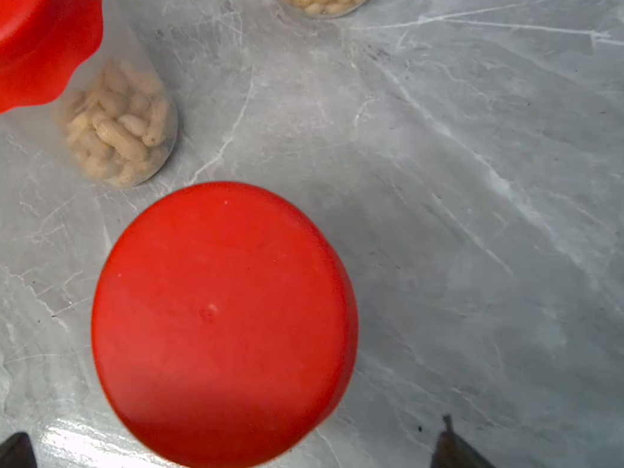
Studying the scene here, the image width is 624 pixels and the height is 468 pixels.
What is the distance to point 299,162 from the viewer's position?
243mm

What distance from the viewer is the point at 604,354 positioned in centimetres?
22.1

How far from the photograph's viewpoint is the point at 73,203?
0.781ft

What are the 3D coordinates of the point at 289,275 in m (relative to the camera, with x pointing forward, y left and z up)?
(0.092, 0.006, -0.009)

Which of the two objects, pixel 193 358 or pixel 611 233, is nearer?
pixel 193 358

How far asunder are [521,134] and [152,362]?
0.755 ft

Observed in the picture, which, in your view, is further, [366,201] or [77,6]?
[366,201]

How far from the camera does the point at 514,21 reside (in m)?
0.26

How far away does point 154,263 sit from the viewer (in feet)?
0.30

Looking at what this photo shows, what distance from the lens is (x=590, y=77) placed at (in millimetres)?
253

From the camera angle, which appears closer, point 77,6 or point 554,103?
point 77,6

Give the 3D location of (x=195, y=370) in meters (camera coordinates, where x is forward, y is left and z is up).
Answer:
(0.088, 0.027, -0.029)

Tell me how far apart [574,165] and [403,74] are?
10.0 centimetres

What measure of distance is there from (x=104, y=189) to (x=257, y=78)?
0.12 metres

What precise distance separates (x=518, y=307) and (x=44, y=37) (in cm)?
24.0

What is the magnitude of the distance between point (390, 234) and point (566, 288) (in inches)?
3.35

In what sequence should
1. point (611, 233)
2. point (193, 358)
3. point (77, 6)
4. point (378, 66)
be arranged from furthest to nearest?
point (378, 66)
point (611, 233)
point (77, 6)
point (193, 358)

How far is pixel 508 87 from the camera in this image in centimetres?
25.2

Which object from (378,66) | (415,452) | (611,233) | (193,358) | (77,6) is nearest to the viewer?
(193,358)

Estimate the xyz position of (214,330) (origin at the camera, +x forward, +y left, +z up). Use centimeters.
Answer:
(9.0, 2.3, -2.1)

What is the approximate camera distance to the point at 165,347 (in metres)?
0.09

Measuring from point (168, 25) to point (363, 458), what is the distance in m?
0.28

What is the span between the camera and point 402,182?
0.787ft
